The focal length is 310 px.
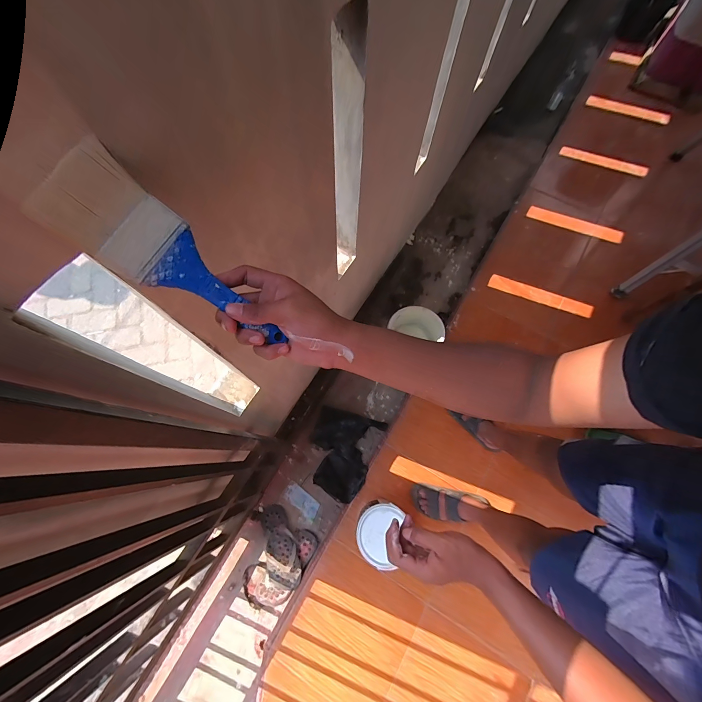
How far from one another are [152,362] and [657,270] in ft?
7.43

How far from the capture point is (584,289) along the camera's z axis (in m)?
1.63

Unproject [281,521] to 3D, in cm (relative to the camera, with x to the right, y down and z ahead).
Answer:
(-26.7, 65.2, 119.7)

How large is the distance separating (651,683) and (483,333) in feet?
3.81

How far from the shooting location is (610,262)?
1.62 metres

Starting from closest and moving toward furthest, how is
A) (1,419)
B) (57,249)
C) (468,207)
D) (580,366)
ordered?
1. (1,419)
2. (57,249)
3. (580,366)
4. (468,207)

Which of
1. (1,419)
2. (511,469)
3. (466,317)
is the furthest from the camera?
(466,317)

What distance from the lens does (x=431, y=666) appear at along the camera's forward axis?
102.7 cm

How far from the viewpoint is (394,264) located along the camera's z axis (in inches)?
58.61

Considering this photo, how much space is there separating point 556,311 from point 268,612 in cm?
172.6

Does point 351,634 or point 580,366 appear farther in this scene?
point 351,634

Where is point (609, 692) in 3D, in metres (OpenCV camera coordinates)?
(0.270, 0.358, 0.328)

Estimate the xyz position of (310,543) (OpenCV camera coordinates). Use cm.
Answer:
(-15.1, 72.6, 117.9)

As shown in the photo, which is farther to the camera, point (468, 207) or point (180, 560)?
point (468, 207)

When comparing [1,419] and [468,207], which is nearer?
[1,419]

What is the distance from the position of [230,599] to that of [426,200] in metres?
2.06

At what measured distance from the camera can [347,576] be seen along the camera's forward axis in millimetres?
1127

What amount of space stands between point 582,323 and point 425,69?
49.68 inches

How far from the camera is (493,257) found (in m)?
1.66

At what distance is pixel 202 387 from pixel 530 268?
5.761ft

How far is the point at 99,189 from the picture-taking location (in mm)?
253

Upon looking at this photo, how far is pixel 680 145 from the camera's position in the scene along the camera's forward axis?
1.83 meters

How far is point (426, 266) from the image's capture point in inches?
60.45
